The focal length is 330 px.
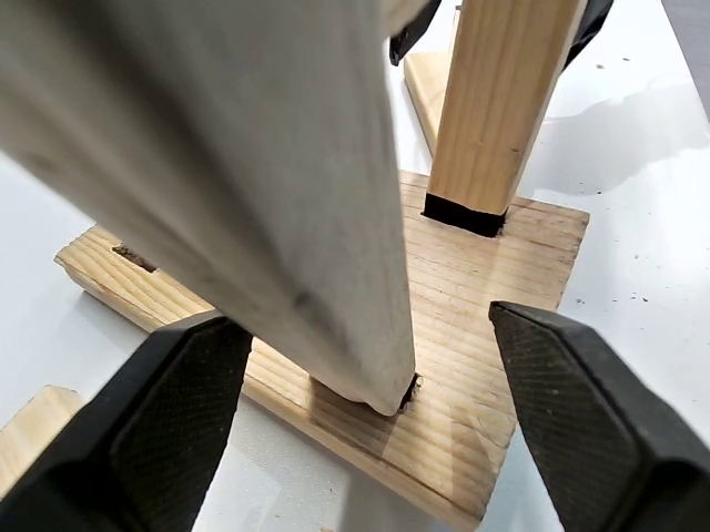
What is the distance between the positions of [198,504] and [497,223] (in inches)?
6.20

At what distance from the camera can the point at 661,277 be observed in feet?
0.630

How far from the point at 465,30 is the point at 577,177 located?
165 mm

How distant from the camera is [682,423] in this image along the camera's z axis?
50 mm

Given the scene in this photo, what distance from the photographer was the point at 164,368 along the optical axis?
6.0 cm

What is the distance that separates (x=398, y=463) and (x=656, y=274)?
18.9 centimetres

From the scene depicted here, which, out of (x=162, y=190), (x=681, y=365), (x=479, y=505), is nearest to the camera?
(x=162, y=190)

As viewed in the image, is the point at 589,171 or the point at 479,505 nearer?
the point at 479,505

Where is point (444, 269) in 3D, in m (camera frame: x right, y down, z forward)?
(0.038, -0.008, 0.159)

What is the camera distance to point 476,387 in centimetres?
11.1

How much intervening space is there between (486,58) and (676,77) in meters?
0.305

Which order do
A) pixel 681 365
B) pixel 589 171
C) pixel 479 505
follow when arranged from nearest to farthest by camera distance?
pixel 479 505, pixel 681 365, pixel 589 171

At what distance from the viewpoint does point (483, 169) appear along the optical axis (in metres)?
0.148

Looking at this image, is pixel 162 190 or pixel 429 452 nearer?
pixel 162 190

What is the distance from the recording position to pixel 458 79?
0.423ft

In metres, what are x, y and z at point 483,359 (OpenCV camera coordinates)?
(0.042, 0.026, 0.119)

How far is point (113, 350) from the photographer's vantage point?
7.34 inches

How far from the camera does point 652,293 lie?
187 mm

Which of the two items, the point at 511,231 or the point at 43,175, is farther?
the point at 511,231

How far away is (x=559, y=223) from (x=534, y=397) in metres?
0.125

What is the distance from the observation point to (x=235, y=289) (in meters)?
0.062

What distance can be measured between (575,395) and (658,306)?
17.3 cm

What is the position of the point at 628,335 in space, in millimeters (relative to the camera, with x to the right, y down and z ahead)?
(137, 25, 175)
